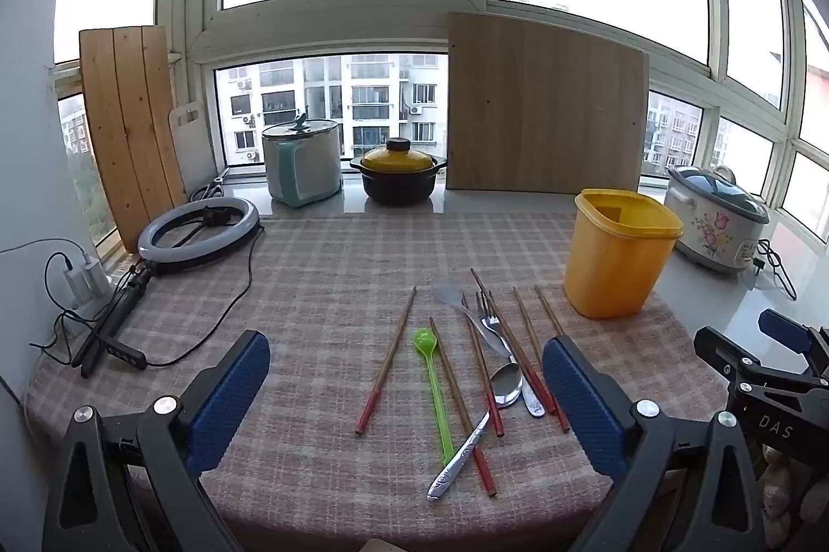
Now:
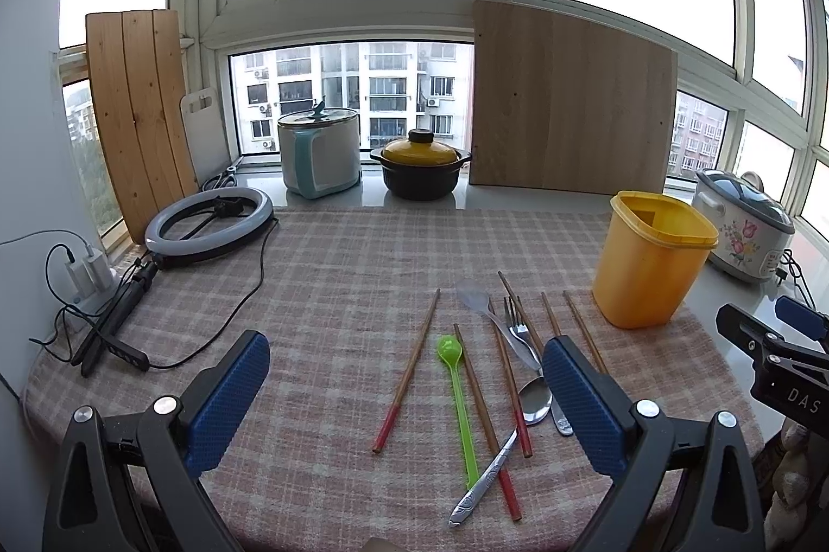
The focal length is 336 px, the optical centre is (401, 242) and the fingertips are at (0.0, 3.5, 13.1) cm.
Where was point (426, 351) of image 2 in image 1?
[403, 342]
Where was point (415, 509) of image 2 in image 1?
[396, 485]
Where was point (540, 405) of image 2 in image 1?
[511, 389]
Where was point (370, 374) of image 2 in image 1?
[352, 364]
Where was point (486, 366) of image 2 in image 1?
[459, 355]
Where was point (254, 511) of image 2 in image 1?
[247, 492]
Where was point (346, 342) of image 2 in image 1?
[329, 336]
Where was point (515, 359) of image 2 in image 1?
[487, 348]
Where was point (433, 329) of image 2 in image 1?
[410, 322]
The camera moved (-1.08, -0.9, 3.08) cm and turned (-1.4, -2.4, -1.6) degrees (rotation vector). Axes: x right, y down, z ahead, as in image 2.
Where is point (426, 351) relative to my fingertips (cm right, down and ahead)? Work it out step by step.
Match in image 1: (403, 342)
Lens distortion: small
Corrected for the turn = (403, 342) rotated by (1.4, 2.4, 1.6) degrees = (414, 333)
Disparity in y = 333 - 351 = -18 px
Pixels from centre = 333 - 242 = 91 px
Depth = (focal length × move down - pixels from centre × move ahead) / disparity = (336 × (-0.9) - 91 × 3.08) / (-18) = (-302.4 - 280.28) / (-18) = -582.68 / (-18) = 32.4 cm
Right of the camera ≈ 2.4 cm
Down from the camera ≈ 10.9 cm
Offset = (right, down, depth) - fingertips = (2.4, 10.9, 32.4) - (0.0, 3.5, 13.1) = (2.4, 7.4, 19.3) cm
Between the fingers? no
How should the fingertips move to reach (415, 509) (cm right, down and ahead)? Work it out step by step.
Match in image 1: (396, 485)
Lens distortion: too large to triangulate
Depth ≈ 19.2 cm
Right of the camera ≈ 1.0 cm
Down from the camera ≈ 20.0 cm
Offset = (right, down, depth) - fingertips = (1.0, 20.0, 19.2) - (0.0, 3.5, 13.1) = (1.0, 16.5, 6.1) cm
Between the fingers? no
